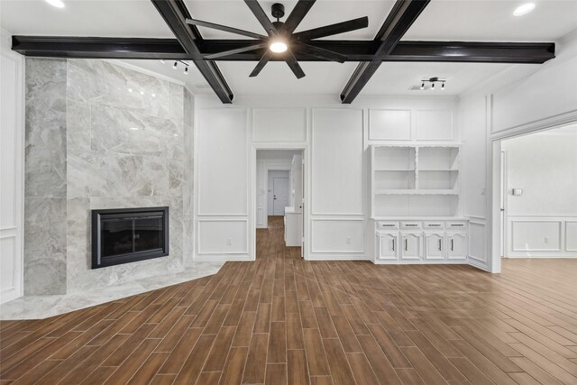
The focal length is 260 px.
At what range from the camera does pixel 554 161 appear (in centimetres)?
534

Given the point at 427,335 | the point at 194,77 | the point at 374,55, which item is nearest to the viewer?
the point at 427,335

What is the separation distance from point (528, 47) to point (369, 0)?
2.35 m

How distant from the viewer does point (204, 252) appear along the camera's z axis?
4992mm

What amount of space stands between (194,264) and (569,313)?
5.08 m

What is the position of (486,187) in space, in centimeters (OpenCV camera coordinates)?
(335, -8, 446)

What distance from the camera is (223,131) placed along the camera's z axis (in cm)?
504

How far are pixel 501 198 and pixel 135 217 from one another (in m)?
6.67

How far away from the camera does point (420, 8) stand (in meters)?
2.42

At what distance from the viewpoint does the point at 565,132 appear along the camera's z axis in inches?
208

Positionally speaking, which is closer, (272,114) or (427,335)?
(427,335)

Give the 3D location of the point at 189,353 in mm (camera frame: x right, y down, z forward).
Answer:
(-803, 1312, 2143)

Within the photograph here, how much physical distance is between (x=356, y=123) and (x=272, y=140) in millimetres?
1661

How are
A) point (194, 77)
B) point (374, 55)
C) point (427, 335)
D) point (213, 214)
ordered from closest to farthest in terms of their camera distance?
point (427, 335)
point (374, 55)
point (194, 77)
point (213, 214)

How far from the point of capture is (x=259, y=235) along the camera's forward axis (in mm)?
7844

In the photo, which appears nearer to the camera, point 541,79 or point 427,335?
point 427,335

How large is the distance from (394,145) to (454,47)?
1925 mm

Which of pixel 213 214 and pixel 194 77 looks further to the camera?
pixel 213 214

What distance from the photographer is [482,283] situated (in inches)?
149

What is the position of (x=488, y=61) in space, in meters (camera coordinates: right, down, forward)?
(2.61, -1.71, 3.44)

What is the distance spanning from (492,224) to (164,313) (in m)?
4.97

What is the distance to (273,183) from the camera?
13.9 metres

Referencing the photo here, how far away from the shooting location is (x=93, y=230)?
3551mm
